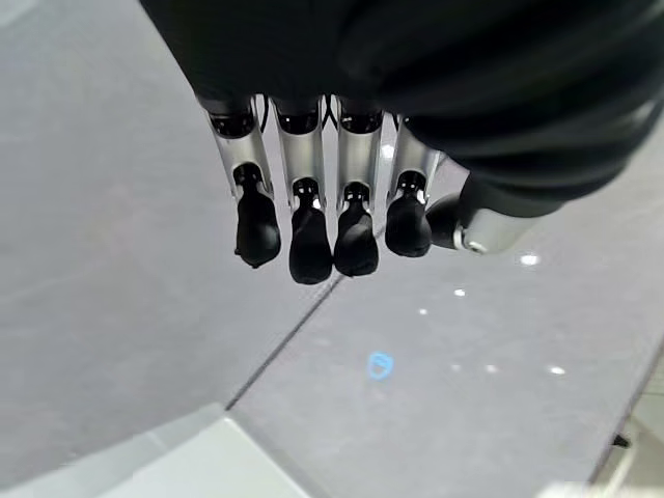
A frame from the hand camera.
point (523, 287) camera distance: 68.4 centimeters.
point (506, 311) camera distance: 67.3 centimeters.
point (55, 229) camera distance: 67.3 centimeters.
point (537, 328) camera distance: 66.6 centimeters.
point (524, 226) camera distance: 9.9 centimeters.
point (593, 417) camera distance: 63.0 centimeters.
